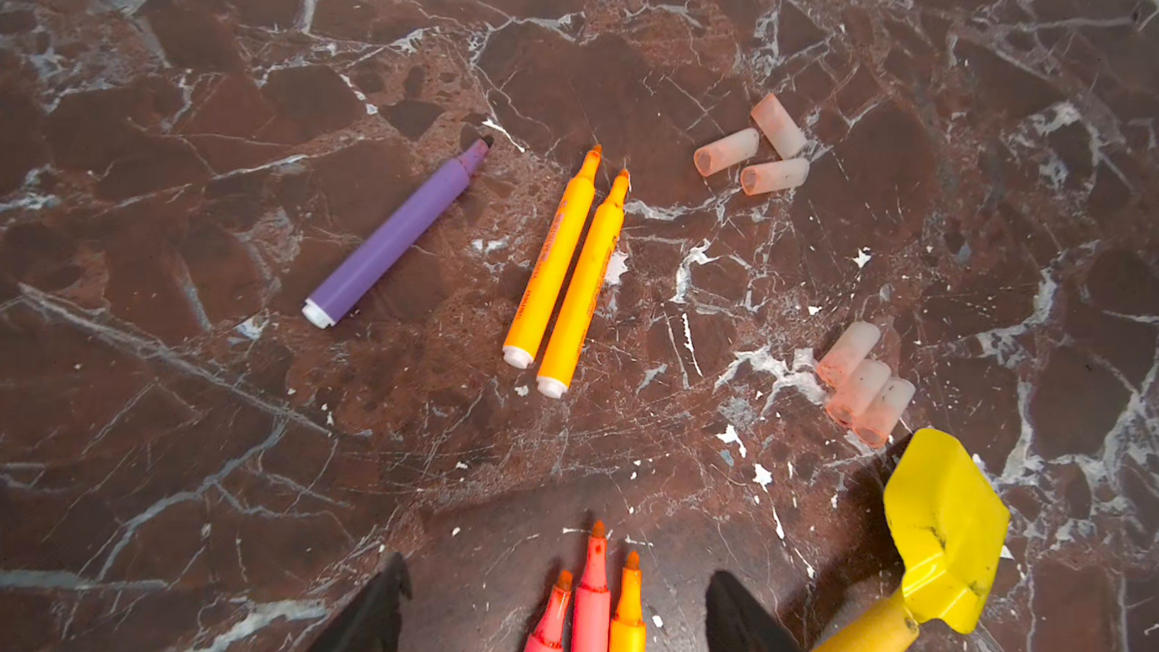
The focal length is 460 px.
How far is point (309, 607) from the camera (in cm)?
18.2
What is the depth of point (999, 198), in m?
0.31
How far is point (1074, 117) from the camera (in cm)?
34.1
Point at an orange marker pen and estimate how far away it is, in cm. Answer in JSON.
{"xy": [602, 238], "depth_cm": 22.9}
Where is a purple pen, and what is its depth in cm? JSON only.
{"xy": [332, 300], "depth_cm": 19.9}
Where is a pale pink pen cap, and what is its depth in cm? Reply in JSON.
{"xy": [876, 421], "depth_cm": 23.5}
